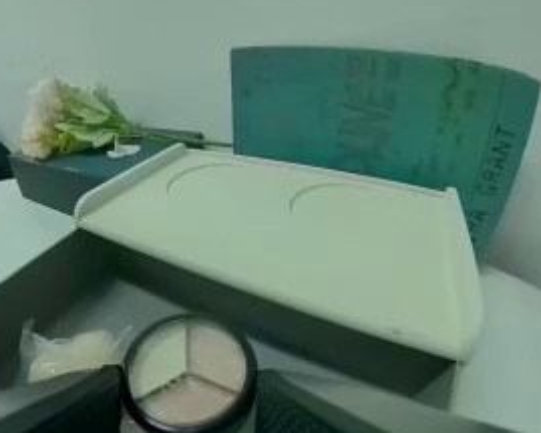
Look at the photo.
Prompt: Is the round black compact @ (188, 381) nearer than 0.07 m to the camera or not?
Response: No

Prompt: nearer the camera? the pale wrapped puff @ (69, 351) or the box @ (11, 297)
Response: The pale wrapped puff

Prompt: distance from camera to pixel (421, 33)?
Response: 0.237 m

